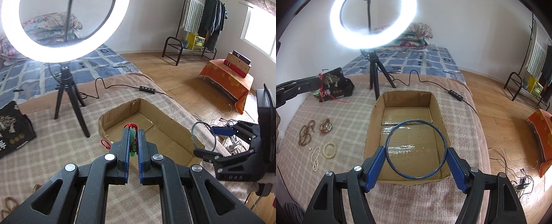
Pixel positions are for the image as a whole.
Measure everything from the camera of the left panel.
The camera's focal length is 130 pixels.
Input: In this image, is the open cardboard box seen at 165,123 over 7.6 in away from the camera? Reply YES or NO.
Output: YES
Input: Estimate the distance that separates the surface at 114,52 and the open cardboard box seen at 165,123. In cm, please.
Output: 76.3 cm
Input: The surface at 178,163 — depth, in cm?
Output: 31.9 cm
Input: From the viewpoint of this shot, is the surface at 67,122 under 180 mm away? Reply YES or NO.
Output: NO
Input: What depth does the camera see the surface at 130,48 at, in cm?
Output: 172.4 cm
